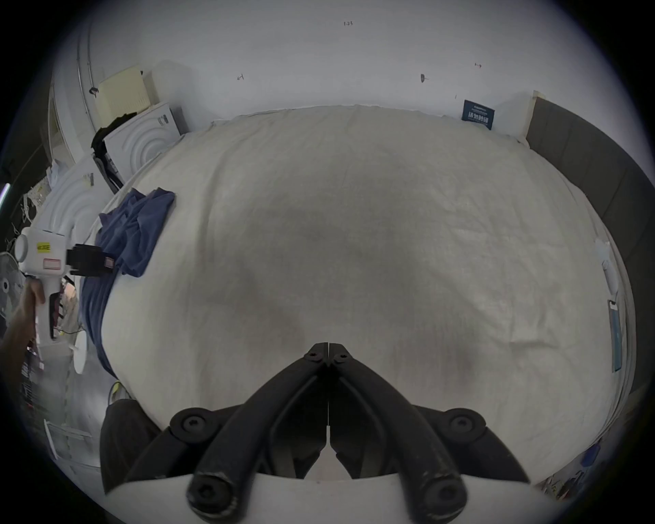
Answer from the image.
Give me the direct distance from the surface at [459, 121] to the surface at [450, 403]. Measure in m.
0.937 m
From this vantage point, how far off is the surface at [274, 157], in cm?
33.9 cm
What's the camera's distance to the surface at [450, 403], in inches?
4.1 in
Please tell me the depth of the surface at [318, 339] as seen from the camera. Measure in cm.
14.7 cm
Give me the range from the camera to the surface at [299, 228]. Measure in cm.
21.7 cm
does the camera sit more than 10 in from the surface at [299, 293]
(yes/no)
no
